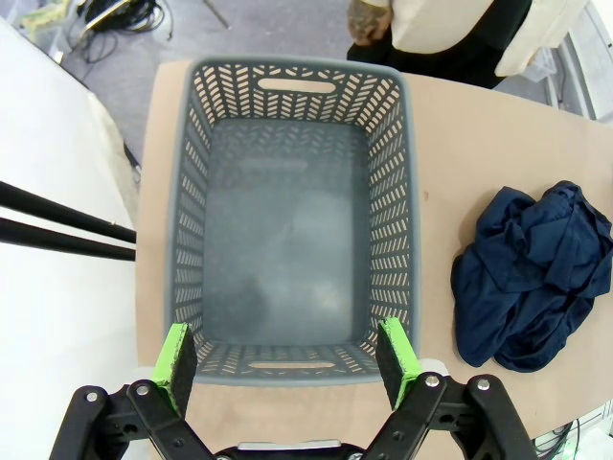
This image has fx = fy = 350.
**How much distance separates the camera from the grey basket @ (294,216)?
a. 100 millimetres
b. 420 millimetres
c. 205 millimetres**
b.

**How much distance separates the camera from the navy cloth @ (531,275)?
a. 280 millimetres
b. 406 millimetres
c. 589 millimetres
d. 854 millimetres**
b.

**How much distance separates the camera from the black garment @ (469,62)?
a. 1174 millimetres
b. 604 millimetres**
b.

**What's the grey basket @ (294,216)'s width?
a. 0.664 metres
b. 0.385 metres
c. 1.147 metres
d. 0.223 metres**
d.

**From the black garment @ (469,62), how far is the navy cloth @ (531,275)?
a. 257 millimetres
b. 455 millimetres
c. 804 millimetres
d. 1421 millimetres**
b.

